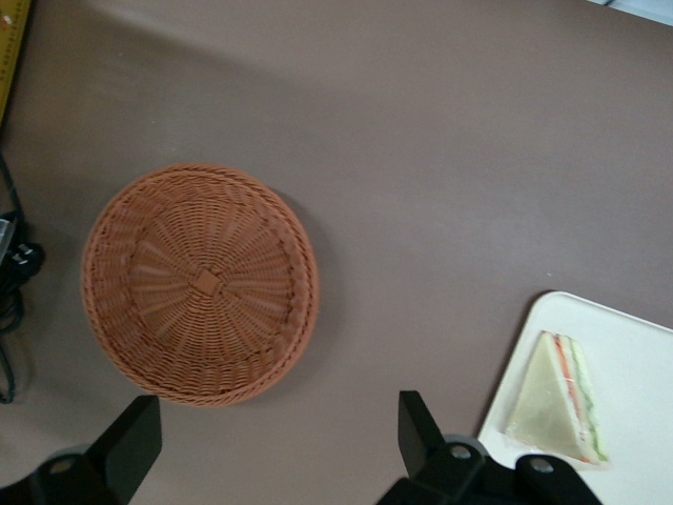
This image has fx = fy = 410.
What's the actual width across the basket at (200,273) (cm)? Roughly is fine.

29 cm

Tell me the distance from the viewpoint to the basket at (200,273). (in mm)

527 mm

